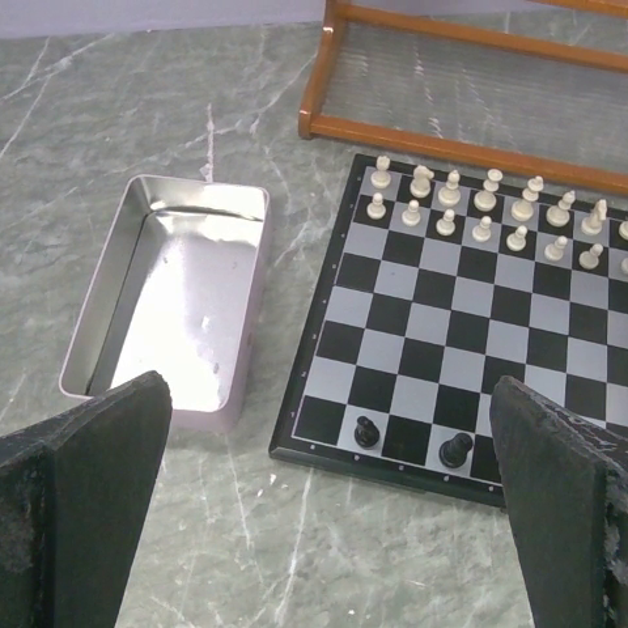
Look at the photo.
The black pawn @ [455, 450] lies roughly 0.248 metres from the fingertips.
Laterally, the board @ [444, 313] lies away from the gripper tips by 0.077 metres right.
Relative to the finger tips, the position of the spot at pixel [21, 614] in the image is lower.
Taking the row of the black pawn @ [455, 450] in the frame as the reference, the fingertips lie above it.
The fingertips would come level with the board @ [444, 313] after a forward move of 0.206 metres.
